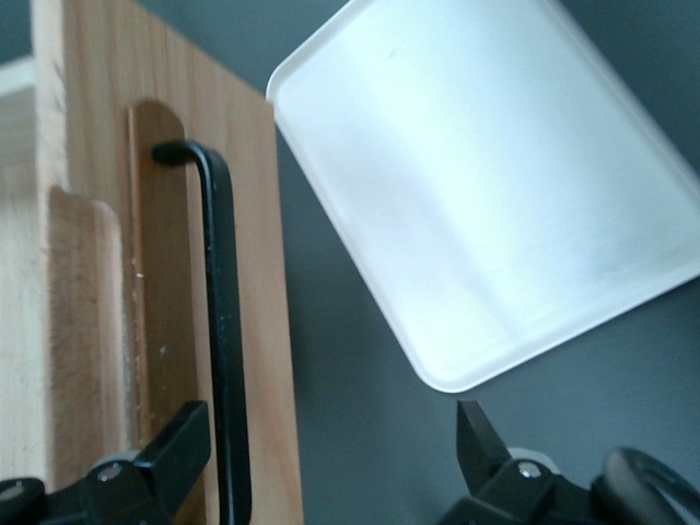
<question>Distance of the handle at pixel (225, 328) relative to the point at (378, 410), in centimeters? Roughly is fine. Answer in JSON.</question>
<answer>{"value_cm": 31}</answer>
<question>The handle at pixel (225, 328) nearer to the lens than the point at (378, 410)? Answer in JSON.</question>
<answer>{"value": true}</answer>
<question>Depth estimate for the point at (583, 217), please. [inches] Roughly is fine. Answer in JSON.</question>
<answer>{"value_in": 14}</answer>
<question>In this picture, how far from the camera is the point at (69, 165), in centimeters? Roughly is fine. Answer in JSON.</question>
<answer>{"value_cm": 14}</answer>
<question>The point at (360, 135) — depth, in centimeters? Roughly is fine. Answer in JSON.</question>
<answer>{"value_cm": 44}</answer>
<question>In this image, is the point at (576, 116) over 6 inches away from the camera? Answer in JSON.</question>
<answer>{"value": true}</answer>
